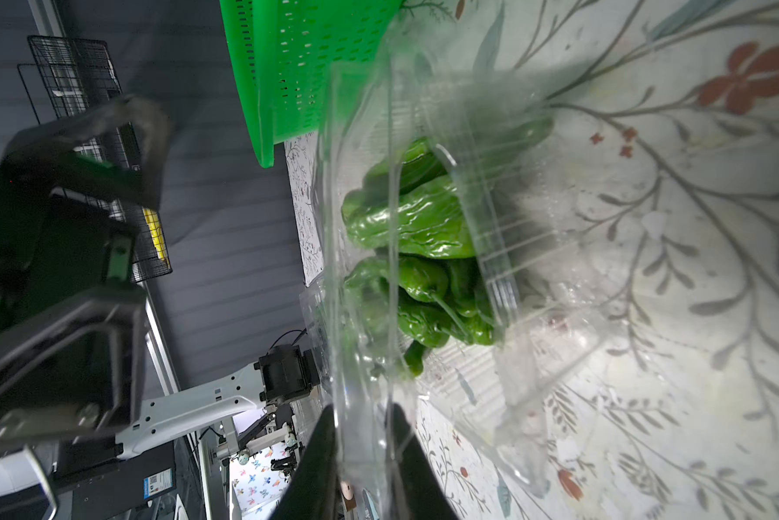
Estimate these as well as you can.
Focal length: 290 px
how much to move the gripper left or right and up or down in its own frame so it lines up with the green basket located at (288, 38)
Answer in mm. 46 mm left and 115 mm up
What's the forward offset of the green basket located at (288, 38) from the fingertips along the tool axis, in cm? 13.7 cm
